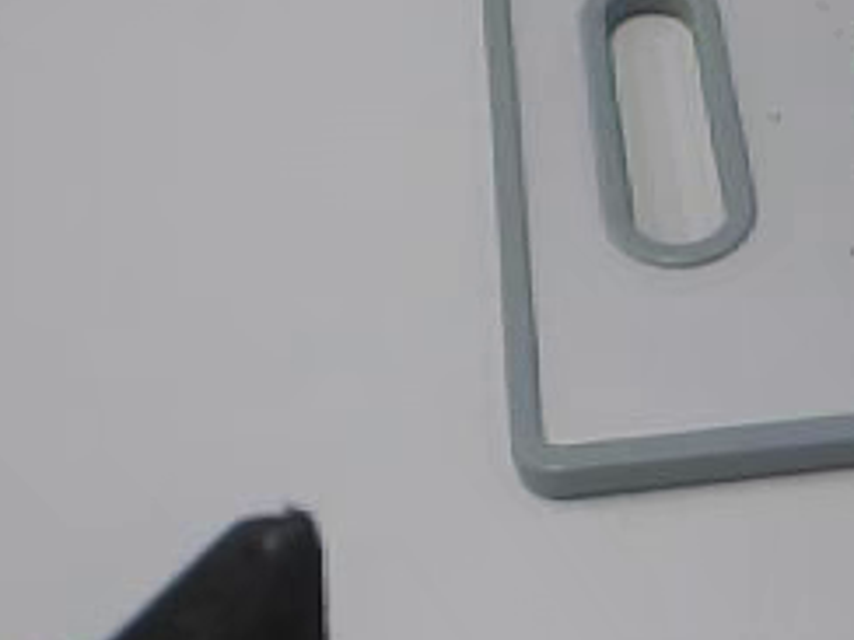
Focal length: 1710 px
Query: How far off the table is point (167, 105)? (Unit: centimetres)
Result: About 0.0 centimeters
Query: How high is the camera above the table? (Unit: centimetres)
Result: About 34.6 centimeters
